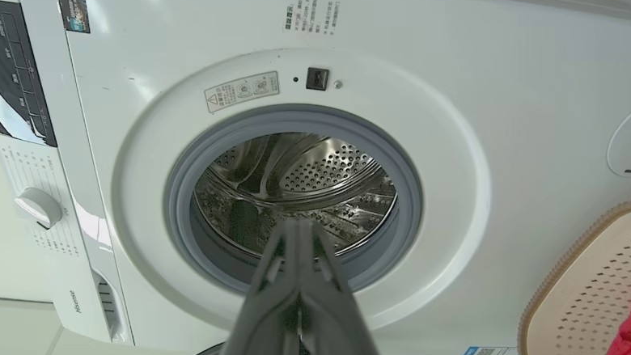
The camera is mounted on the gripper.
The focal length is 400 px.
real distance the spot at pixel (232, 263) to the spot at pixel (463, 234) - 34.8 cm
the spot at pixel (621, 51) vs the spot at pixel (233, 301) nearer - the spot at pixel (621, 51)
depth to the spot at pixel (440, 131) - 46.8 cm
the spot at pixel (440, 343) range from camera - 68.6 cm
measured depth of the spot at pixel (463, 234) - 55.9 cm
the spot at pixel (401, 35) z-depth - 38.9 cm
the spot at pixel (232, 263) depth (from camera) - 62.3 cm
